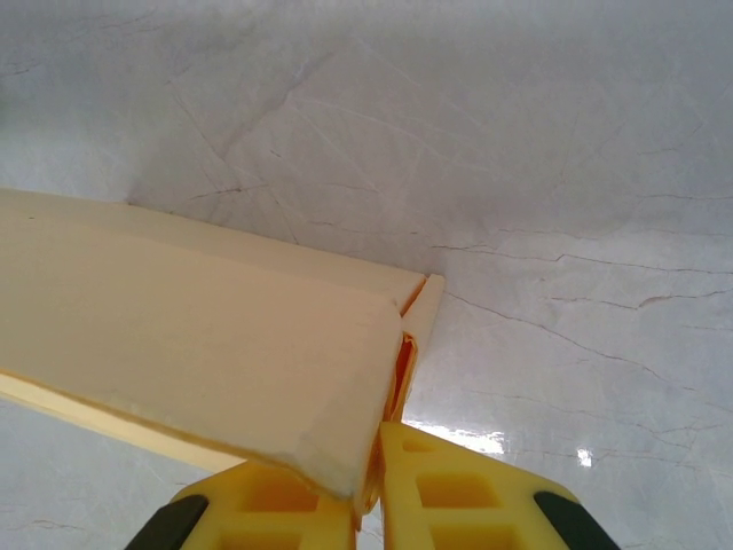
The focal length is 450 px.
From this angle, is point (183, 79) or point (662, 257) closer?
point (662, 257)

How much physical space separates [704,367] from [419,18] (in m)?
0.173

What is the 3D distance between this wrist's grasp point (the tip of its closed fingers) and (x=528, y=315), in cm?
11.1

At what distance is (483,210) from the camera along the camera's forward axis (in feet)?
0.586

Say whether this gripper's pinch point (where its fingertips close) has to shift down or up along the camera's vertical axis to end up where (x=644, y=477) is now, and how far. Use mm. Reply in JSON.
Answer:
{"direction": "down", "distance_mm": 45}

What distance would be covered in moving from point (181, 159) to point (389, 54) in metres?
0.103

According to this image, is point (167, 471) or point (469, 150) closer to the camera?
point (469, 150)

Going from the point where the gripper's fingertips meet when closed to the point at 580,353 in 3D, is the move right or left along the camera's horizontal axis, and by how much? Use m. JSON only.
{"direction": "right", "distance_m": 0.085}

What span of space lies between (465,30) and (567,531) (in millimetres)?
173

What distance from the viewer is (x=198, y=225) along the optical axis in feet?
0.637

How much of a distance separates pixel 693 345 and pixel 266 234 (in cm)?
17.6

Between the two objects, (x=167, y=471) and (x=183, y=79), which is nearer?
(x=183, y=79)

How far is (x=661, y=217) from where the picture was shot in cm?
16.5

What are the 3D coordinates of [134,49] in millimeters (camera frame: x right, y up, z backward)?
(-103, 103, -202)

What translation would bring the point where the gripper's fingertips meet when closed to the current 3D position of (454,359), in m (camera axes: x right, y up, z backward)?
(0.037, 0.000, -0.096)

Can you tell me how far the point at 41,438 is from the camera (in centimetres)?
24.2

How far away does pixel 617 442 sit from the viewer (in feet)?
0.586

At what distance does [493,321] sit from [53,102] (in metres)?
0.228

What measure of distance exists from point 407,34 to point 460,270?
0.315 ft

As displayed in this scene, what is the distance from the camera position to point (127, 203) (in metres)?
0.212

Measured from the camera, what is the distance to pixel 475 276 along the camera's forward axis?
0.183m

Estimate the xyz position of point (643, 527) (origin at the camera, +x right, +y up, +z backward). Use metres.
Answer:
(0.114, -0.102, -0.181)

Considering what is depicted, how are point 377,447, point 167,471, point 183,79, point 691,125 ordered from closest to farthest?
point 377,447, point 691,125, point 183,79, point 167,471

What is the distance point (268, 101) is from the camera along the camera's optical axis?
19.2 centimetres

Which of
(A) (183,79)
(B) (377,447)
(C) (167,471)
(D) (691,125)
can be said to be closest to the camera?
(B) (377,447)

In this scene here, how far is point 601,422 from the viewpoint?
0.587ft

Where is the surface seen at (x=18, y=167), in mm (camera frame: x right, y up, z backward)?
(-172, 54, -223)
